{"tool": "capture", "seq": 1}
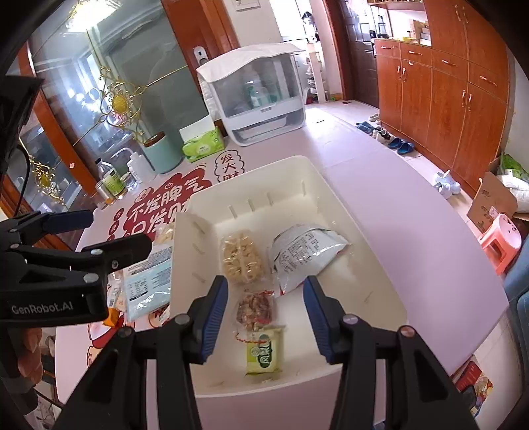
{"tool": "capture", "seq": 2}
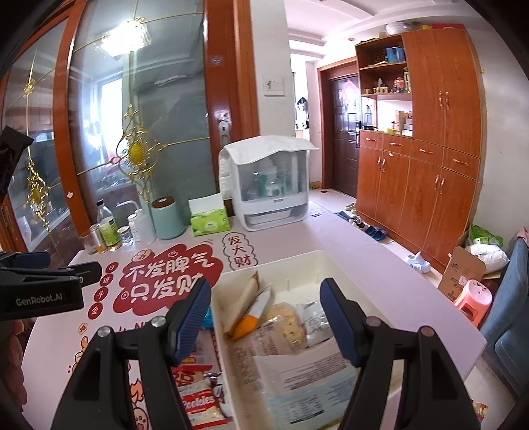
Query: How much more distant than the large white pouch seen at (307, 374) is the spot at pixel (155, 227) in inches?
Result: 18.4 inches.
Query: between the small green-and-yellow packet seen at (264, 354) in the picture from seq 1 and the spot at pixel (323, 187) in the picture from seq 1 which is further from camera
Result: The spot at pixel (323, 187) in the picture from seq 1.
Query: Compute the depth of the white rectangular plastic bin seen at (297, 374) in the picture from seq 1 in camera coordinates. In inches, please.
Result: 7.9 inches.
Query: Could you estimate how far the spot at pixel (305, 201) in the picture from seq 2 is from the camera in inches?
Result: 27.1 inches.
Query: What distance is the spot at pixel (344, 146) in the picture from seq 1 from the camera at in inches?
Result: 18.6 inches.
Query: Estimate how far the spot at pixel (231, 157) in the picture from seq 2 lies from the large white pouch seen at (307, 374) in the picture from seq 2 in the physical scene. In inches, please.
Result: 21.7 inches.
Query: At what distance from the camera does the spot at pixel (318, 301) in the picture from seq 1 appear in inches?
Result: 3.6 inches.
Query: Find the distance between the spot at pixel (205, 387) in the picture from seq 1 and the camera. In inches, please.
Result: 7.1 inches.
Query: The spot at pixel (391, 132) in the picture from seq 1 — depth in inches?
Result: 65.5 inches.
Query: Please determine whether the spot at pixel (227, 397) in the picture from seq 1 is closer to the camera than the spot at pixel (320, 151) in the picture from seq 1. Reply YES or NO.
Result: YES.
